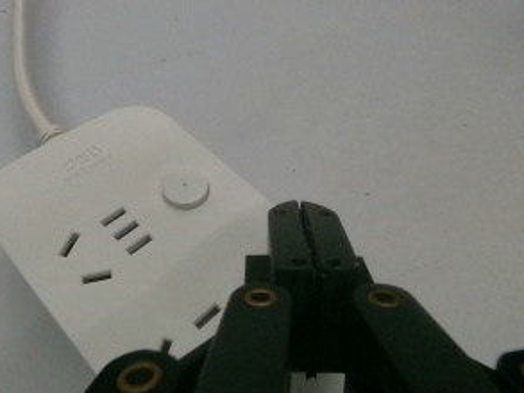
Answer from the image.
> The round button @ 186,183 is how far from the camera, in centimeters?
Looks like 12 cm.
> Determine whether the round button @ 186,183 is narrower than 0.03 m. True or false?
true
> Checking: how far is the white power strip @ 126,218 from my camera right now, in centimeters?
The camera is 11 cm from the white power strip @ 126,218.
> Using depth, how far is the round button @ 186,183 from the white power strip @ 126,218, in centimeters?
I'd say 2 cm.
